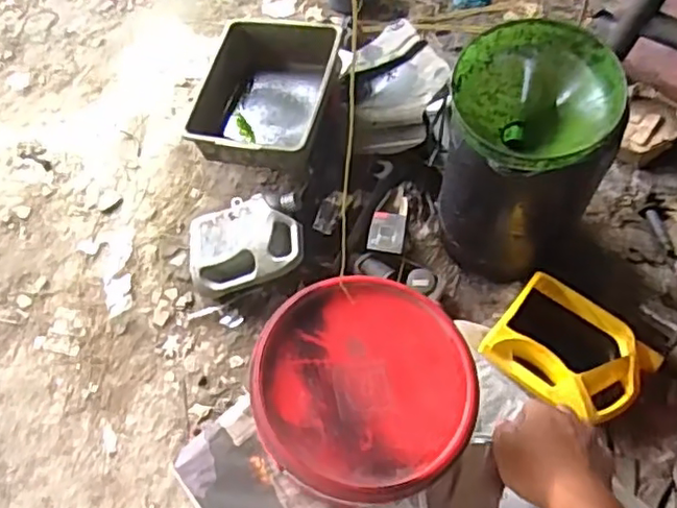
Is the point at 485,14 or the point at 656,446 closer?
the point at 656,446

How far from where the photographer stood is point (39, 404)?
4.861ft

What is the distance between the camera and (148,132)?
5.958 ft

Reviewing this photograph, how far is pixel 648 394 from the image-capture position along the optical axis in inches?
57.82

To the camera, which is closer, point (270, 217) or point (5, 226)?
point (270, 217)

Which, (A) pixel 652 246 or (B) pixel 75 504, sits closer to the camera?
(B) pixel 75 504

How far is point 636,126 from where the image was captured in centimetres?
167.9

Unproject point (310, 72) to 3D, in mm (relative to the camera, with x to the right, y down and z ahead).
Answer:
(-76, -463, 1677)

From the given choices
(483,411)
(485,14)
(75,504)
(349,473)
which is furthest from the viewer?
(485,14)

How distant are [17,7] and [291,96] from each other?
108.2 cm

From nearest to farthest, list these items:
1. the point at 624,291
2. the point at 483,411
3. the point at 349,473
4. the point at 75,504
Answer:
the point at 349,473
the point at 483,411
the point at 75,504
the point at 624,291

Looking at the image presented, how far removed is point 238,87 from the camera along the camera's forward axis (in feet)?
5.352

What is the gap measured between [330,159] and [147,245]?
520mm

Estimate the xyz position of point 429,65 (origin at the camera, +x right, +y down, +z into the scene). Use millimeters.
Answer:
(226, -481, 1709)

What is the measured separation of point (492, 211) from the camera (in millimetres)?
1406

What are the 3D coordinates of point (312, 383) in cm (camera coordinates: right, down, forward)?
(-2.2, 10.5, 52.8)

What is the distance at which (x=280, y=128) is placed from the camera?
62.56 inches

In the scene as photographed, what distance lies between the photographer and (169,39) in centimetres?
195.2

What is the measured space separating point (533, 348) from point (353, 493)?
3.147 feet

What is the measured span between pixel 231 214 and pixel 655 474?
1.049 metres

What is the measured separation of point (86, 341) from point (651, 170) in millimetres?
1463

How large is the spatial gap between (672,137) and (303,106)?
0.883 meters

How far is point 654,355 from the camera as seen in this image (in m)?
1.439
